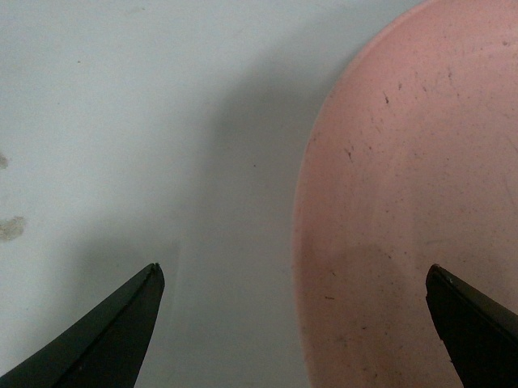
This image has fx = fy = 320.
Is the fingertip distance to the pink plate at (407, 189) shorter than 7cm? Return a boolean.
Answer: true
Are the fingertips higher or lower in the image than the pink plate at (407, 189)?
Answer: lower
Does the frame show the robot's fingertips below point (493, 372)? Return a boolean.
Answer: false
